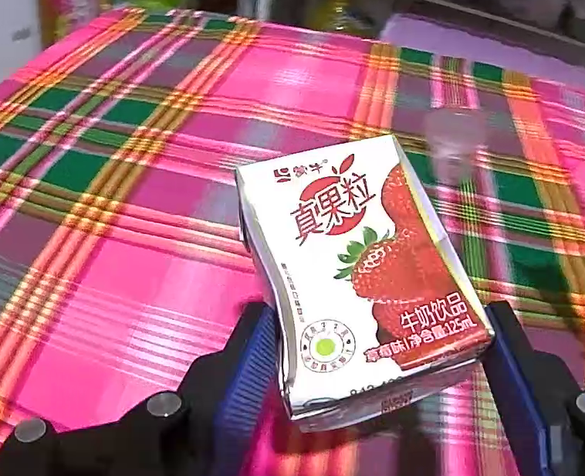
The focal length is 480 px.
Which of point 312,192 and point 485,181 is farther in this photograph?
point 485,181

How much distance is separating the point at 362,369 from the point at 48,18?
58.45 inches

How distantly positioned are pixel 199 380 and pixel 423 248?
2.55 inches

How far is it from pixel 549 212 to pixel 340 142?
152mm

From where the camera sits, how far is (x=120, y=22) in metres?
0.469

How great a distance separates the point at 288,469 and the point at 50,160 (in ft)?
0.792

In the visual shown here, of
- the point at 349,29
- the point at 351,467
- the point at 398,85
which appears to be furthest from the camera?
the point at 349,29

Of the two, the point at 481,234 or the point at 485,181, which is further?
the point at 485,181

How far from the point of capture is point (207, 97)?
0.358m

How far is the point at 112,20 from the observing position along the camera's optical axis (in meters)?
0.472

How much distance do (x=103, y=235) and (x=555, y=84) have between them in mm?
460

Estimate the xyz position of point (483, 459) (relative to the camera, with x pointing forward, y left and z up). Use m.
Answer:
(0.167, -0.073, -0.092)

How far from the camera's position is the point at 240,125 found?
0.330m

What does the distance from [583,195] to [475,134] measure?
96 millimetres

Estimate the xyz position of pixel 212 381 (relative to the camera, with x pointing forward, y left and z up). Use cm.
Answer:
(9.3, 1.7, -2.9)

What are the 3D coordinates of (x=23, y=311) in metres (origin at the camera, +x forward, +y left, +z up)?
(0.205, 0.133, -0.038)

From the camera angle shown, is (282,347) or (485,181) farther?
(485,181)

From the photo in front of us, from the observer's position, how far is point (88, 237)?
243 mm

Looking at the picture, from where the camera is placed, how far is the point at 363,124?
345 mm

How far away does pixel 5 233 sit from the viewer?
0.238 m

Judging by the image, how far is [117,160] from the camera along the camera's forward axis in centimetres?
29.3

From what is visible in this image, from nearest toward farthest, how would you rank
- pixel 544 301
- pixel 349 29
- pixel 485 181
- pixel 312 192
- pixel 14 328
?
pixel 312 192 < pixel 14 328 < pixel 544 301 < pixel 485 181 < pixel 349 29

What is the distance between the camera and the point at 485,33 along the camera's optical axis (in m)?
1.098
